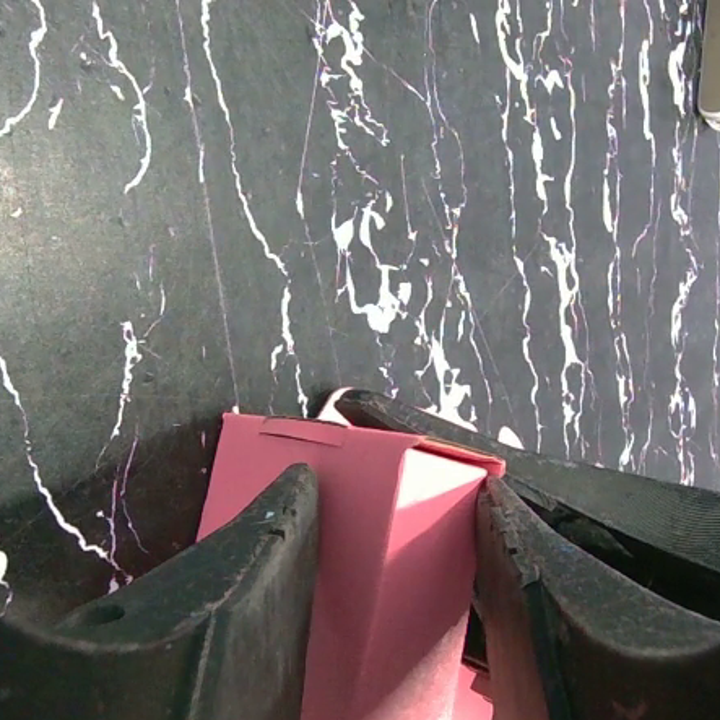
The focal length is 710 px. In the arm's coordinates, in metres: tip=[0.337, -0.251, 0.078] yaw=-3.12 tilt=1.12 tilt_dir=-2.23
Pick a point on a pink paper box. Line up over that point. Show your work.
Pink paper box: at (397, 711)
Going straight down, the gripper lands at: (248, 454)
Gap right in the image ≈ -0.016 m, ignoring height (the point only appears right of the landing spot because of the viewpoint)
Gap up in the image ≈ -0.040 m
Image right, in the arm's axes = (cos(yaw), sin(yaw)) = (cos(-3.12), sin(-3.12)) = (-1.000, -0.022)
Image up, in the arm's axes = (-sin(yaw), cos(yaw)) = (0.022, -1.000)
Move = gap right * image right + gap up * image up = -0.016 * (-1.000, -0.022) + (-0.040) * (0.022, -1.000) = (0.015, 0.040) m
Goal = tip + move = (0.337, -0.251) + (0.015, 0.040) = (0.352, -0.211) m
Length of the move = sqrt(0.015^2 + 0.040^2) = 0.043 m
Lined up before the move (within 0.02 m)? 0.043 >= 0.02, so no
